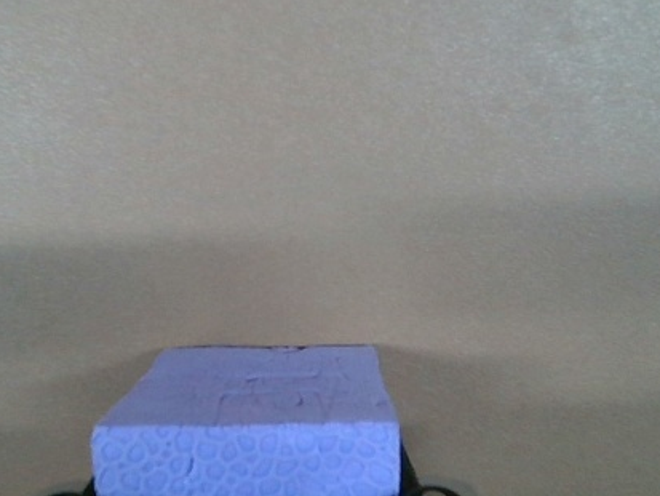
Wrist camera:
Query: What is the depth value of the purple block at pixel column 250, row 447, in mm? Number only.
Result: 117
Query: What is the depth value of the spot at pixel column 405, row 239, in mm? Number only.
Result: 168
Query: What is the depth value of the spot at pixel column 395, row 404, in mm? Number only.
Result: 174
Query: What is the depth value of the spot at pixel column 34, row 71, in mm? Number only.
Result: 160
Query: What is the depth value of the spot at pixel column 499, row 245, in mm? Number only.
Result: 169
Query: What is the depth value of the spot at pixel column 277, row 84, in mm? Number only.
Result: 162
